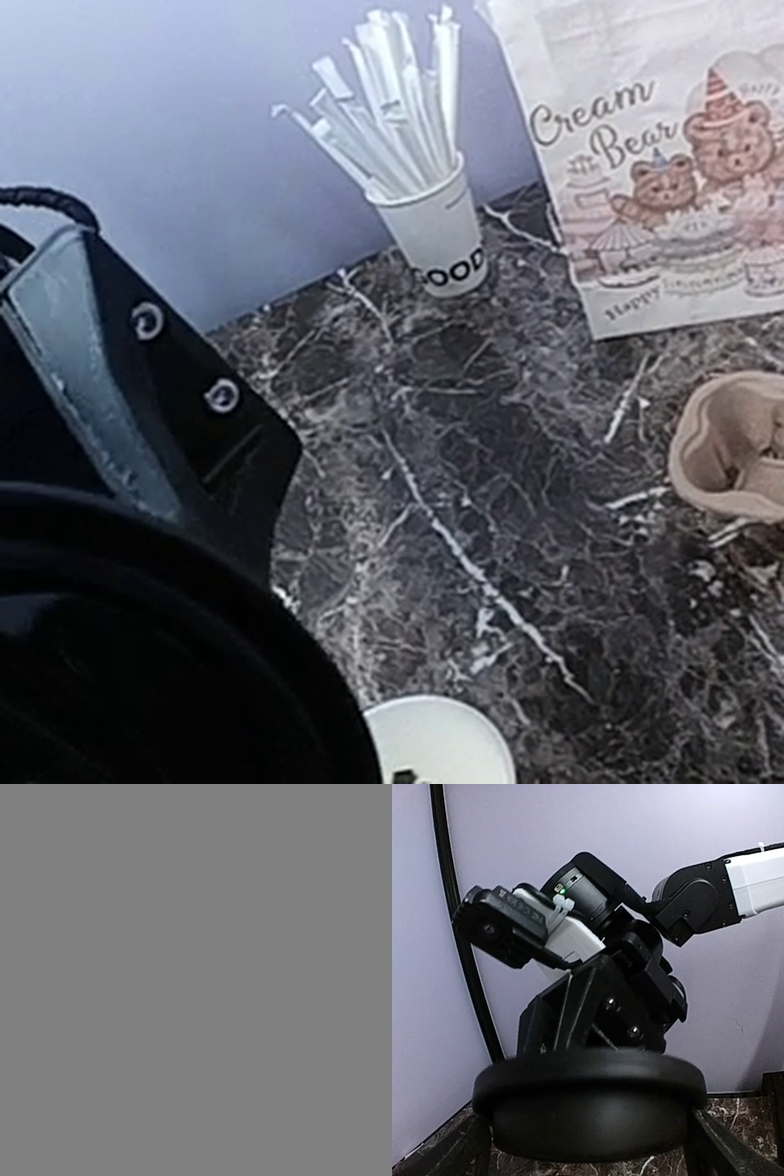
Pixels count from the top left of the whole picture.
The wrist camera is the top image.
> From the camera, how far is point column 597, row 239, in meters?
About 0.562 m.
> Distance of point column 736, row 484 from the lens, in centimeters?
Depth: 47.5 cm.
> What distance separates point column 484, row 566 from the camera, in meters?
It's roughly 0.510 m from the lens.
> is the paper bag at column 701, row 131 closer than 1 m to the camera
yes
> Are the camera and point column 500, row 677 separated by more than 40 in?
no
